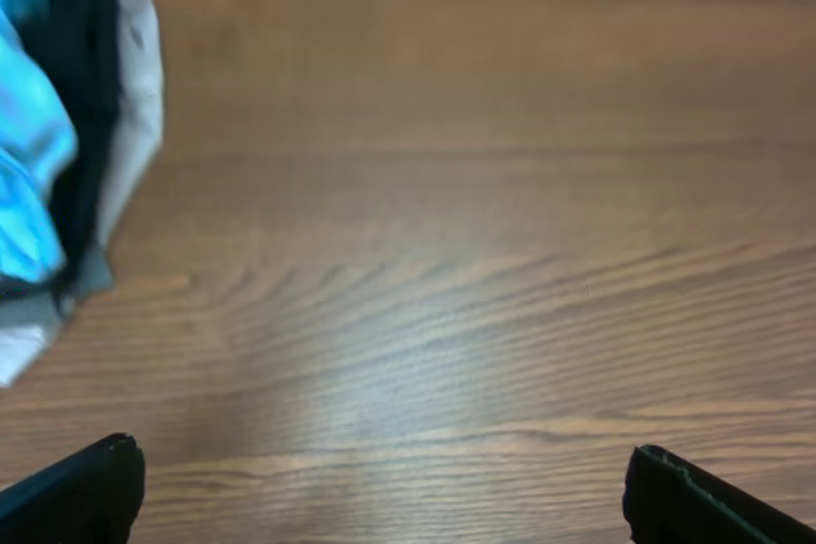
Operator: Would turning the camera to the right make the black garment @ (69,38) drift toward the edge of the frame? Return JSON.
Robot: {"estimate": "yes"}
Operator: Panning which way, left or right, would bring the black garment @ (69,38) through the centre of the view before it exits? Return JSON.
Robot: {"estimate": "left"}
